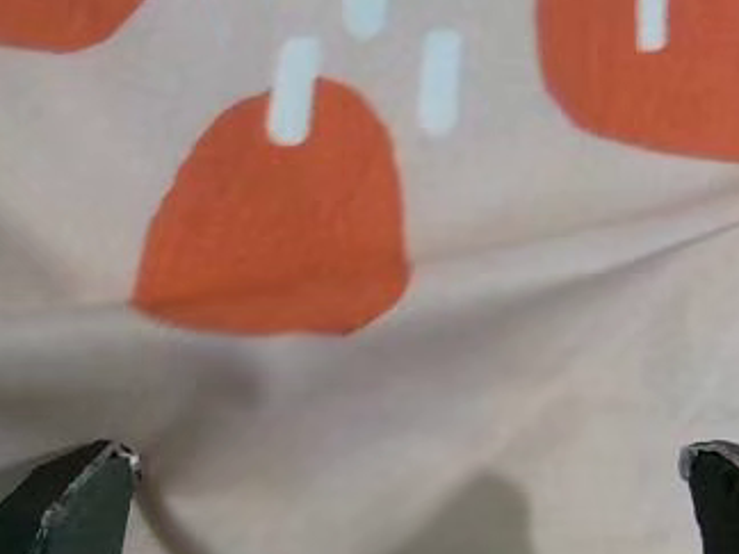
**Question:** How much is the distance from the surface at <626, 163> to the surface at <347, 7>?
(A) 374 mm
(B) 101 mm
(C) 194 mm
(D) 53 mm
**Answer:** (D)

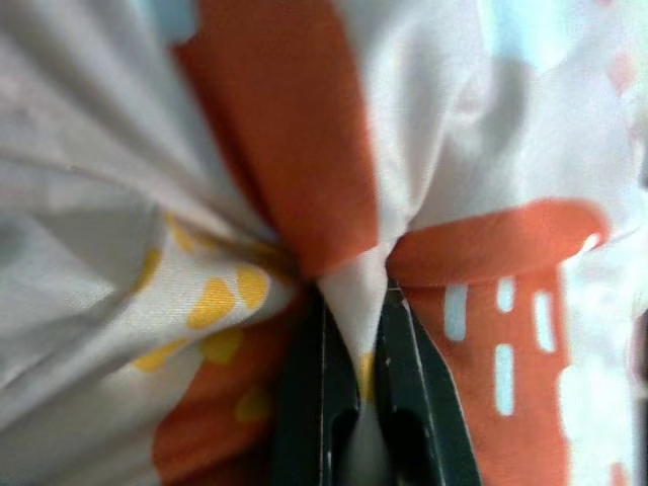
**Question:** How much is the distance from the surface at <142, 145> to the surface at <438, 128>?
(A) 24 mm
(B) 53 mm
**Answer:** (B)

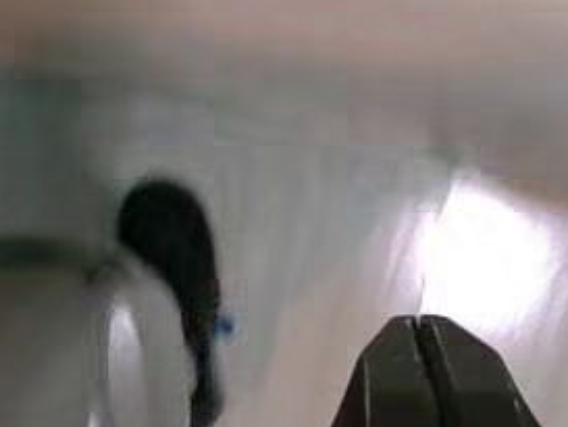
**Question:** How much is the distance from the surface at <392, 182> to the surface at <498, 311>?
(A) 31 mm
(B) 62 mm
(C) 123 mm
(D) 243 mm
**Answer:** (C)

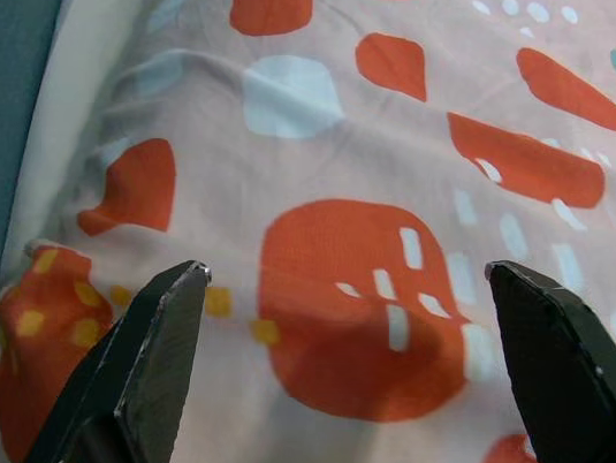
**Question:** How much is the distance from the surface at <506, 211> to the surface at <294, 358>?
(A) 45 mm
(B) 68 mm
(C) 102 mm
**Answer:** (C)

